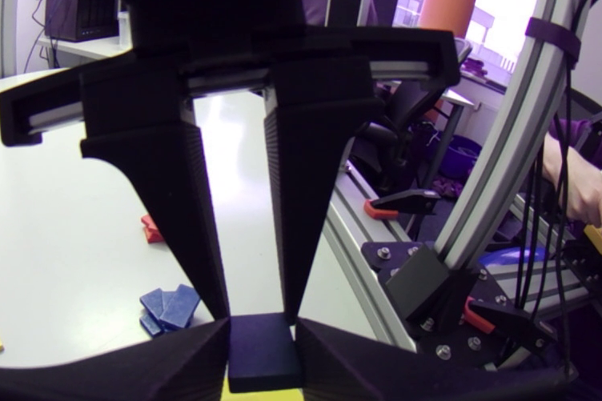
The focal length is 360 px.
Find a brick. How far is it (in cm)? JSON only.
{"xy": [261, 358], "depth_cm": 10.4}
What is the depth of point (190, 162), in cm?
10.1
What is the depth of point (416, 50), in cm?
10.8
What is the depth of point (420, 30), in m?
0.10
